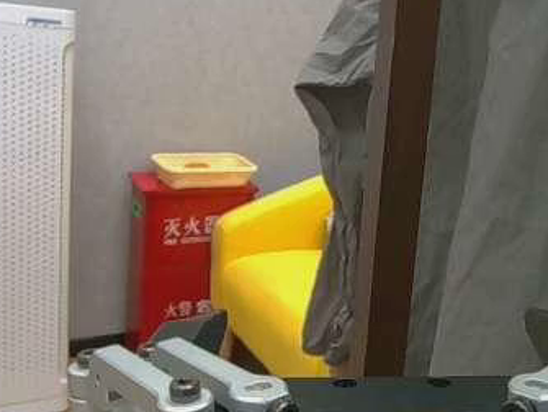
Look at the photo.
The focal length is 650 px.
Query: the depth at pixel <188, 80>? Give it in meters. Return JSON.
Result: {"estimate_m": 1.67}
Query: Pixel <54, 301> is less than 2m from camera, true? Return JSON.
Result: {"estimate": true}
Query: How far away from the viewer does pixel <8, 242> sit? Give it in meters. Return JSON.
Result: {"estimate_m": 1.31}
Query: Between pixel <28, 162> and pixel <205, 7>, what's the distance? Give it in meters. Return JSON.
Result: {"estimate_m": 0.63}
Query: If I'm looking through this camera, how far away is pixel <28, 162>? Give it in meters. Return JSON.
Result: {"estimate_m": 1.29}
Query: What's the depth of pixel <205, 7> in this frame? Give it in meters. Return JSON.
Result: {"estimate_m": 1.65}
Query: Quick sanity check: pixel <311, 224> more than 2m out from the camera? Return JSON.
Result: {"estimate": false}
